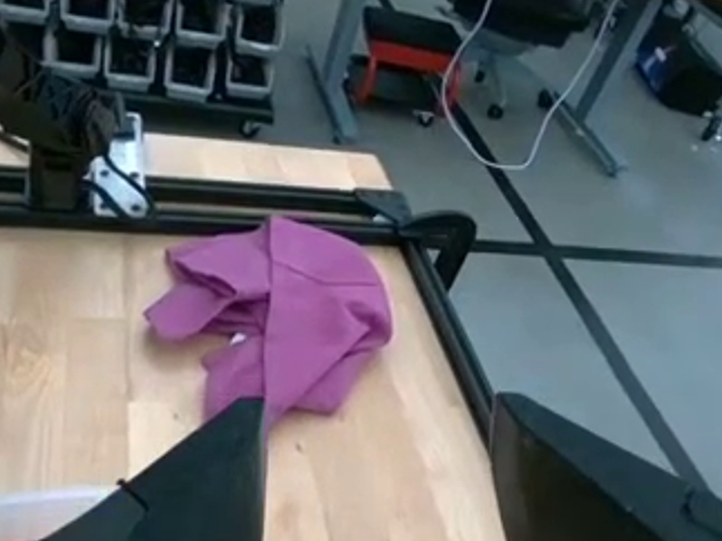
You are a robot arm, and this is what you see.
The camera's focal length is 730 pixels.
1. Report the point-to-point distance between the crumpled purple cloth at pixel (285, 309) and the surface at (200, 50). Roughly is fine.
6ft
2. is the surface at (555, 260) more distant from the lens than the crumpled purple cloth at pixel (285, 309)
yep
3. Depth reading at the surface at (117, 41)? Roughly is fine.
7ft
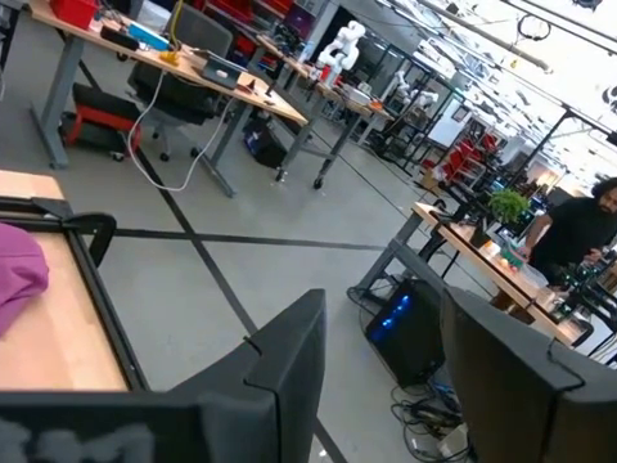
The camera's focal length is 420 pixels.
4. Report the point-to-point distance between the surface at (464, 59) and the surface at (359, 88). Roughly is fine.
6ft
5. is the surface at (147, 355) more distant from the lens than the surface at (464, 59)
nope
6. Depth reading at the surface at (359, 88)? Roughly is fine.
14ft
